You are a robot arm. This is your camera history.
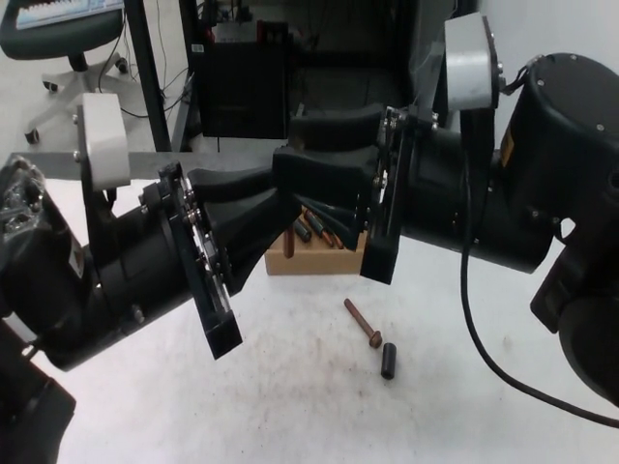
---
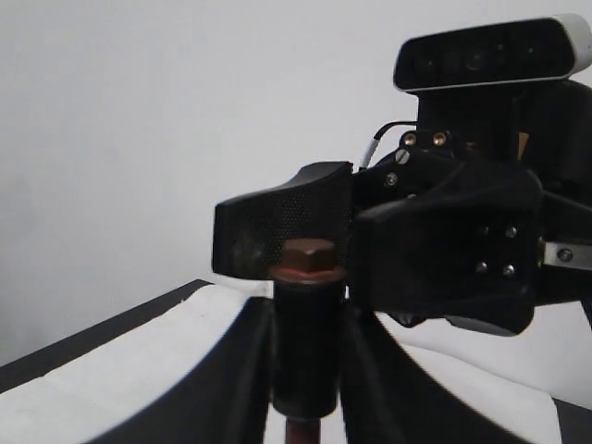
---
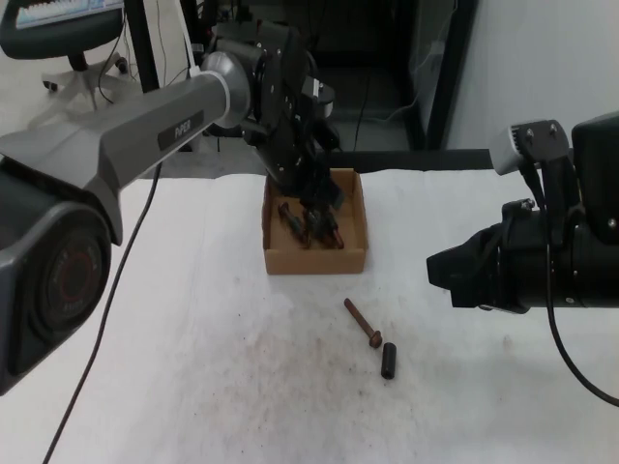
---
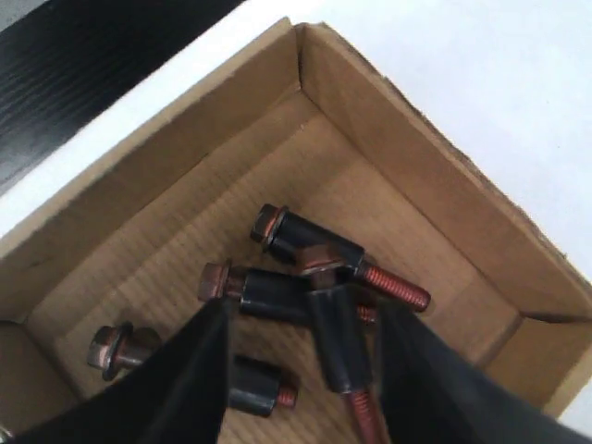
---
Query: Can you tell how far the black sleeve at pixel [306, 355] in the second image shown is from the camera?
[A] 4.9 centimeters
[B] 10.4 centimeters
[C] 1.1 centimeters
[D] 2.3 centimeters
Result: [B]
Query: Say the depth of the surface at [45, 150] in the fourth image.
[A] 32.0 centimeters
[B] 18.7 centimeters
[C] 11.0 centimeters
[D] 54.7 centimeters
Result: [B]
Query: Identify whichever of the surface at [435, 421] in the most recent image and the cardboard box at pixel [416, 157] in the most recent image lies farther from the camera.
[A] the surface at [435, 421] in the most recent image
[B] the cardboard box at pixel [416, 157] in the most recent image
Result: [B]
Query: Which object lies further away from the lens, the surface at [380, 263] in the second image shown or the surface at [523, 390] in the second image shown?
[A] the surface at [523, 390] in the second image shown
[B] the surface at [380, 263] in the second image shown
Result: [A]
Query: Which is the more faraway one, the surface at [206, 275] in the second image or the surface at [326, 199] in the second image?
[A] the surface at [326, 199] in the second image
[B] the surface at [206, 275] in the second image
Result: [B]
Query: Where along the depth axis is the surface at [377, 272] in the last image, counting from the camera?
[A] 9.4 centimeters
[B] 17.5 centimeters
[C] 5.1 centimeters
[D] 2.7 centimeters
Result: [B]
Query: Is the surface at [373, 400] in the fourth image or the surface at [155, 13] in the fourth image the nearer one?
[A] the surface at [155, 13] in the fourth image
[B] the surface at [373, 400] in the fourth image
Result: [B]
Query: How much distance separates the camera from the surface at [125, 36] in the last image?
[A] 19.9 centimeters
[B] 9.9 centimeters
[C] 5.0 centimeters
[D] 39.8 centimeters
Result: [A]
